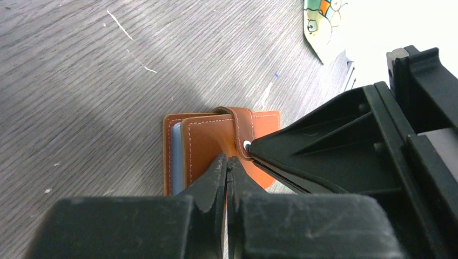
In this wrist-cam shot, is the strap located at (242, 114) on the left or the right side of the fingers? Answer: Right
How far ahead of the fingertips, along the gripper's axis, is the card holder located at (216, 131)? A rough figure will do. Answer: About 11 millimetres
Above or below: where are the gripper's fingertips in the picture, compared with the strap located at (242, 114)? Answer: Below
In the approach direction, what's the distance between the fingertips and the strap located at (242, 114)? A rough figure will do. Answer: About 31 millimetres
